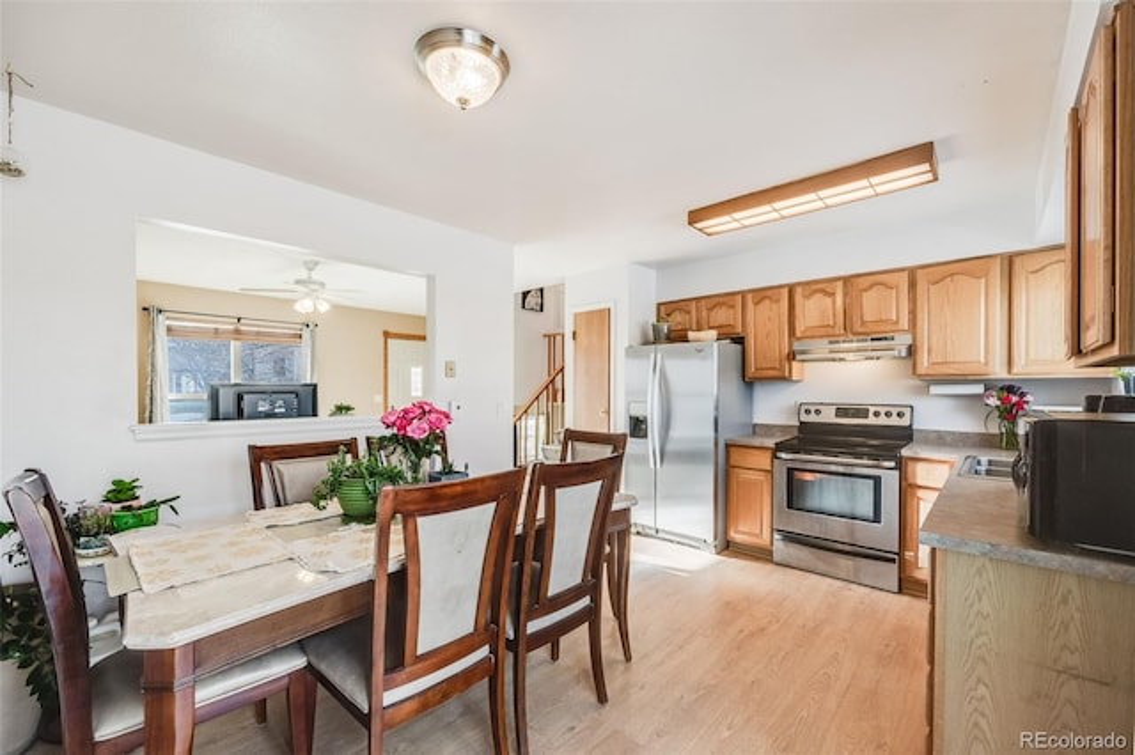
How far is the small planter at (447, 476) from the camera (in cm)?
213.0
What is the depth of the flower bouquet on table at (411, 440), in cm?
191.7
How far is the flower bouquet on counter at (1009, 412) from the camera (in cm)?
292.2
